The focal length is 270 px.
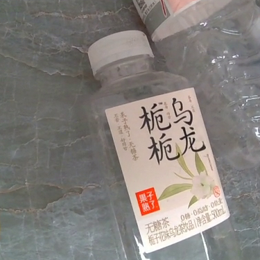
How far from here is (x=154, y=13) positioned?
0.559ft

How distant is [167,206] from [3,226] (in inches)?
4.22

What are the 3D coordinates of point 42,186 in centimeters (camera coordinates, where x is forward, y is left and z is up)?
(18.3, 5.8, -3.7)

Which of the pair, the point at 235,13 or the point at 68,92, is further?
the point at 68,92

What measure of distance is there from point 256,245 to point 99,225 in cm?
12.8

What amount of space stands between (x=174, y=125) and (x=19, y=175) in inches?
4.18

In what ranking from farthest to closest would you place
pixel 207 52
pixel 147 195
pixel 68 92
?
pixel 68 92 > pixel 207 52 > pixel 147 195

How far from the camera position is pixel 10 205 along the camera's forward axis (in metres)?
0.178

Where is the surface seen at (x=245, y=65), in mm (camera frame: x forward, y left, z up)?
(168, -72, 40)

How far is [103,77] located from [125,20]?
6.4 centimetres

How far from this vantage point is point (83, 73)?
194 mm

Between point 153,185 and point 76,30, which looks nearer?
point 153,185

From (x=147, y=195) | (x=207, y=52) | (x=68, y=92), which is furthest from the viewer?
(x=68, y=92)

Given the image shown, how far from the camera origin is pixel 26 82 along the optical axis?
0.184 meters

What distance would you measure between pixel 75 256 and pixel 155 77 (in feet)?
0.424

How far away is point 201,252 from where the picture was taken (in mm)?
170

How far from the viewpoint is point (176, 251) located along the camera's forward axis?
6.50 inches

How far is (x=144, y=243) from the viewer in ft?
0.484

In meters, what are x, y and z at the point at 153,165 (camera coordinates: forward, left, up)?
(0.150, -0.013, -0.020)

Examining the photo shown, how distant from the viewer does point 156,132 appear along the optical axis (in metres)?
0.152

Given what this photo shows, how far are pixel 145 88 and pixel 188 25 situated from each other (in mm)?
48

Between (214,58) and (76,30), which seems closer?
(214,58)

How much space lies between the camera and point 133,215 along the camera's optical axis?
149 millimetres
